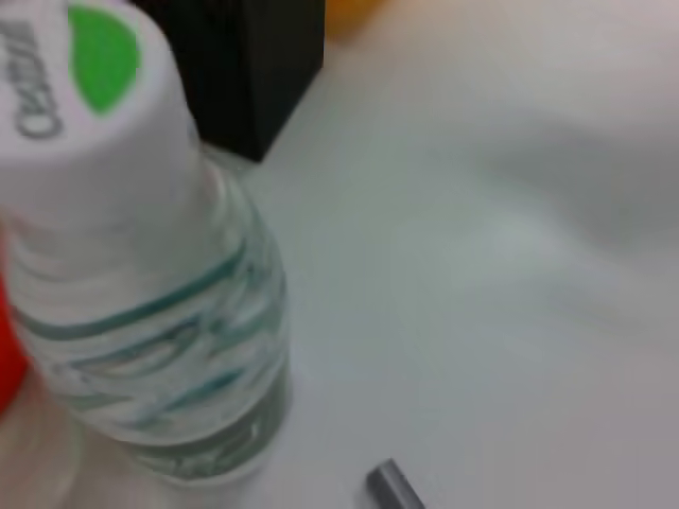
how far away is the bottle seen at (149, 306) from the spot seen at (249, 64)
Use cm. Just the number.
15.1
How much farther from the camera is the spot seen at (249, 64) than pixel (170, 458), in cm? Just the number.
7.1
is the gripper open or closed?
can't tell, no gripper is clearly in view
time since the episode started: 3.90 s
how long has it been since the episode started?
3.90 s
From where the camera stands, is the bottle seen at (149, 306) or pixel (573, 436) closer?
bottle seen at (149, 306)
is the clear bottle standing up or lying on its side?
it's standing upright.
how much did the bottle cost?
i can't tell its price from the photo.
